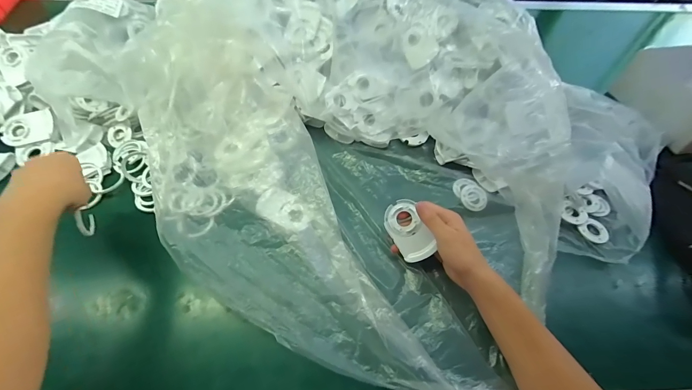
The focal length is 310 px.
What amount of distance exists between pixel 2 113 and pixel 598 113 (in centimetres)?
103.7

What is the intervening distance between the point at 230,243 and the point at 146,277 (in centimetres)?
17.9

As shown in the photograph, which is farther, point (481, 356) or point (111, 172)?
point (111, 172)

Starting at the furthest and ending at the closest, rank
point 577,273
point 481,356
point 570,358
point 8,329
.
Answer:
point 577,273 → point 481,356 → point 570,358 → point 8,329

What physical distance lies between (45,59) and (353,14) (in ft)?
1.718

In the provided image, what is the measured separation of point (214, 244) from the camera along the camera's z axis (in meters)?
0.410

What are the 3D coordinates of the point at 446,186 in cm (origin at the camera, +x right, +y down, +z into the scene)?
(16.8, -1.3, 52.0)

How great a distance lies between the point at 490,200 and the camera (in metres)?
0.510

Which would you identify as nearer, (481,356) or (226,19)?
(481,356)

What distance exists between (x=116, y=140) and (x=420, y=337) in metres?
0.600

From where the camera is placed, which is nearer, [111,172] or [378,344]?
[378,344]

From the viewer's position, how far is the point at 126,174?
50.6cm

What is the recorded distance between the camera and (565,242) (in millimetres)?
466

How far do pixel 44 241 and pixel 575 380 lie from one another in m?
0.545

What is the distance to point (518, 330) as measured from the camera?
1.118 ft

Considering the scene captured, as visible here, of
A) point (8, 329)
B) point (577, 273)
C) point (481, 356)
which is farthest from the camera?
point (577, 273)

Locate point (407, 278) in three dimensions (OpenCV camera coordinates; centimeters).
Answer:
(8.6, 11.6, 43.4)

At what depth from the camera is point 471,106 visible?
18.62 inches

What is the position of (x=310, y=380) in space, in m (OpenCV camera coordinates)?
(-0.043, 0.225, 0.378)

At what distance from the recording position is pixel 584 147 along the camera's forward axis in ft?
1.670

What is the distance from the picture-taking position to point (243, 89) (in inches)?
19.92

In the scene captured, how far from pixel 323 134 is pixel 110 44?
40.0 centimetres

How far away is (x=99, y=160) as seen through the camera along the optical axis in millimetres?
529
